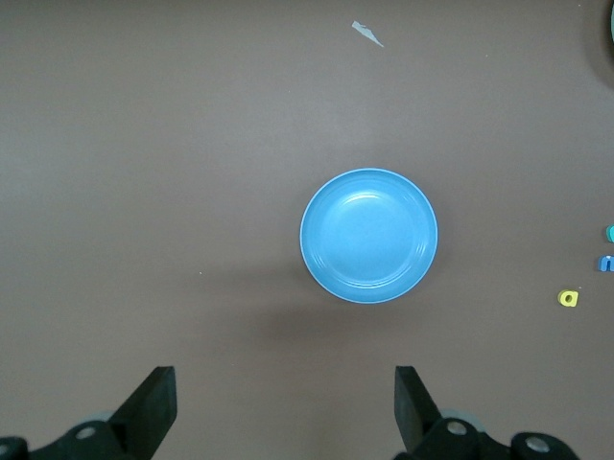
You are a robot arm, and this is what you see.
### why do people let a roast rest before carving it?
resting helps the meat hold onto its juices when you cut it.

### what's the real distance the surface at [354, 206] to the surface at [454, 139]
About 174 mm, straight-line.

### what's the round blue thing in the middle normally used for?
serving or eating food

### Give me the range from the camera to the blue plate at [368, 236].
Around 554 mm.

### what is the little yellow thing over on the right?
it's a small toy letter that looks like an a.

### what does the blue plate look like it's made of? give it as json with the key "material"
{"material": "plastic"}

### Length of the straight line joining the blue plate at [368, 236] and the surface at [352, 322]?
They're about 138 mm apart.

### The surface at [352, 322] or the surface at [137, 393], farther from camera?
The surface at [352, 322] is further.

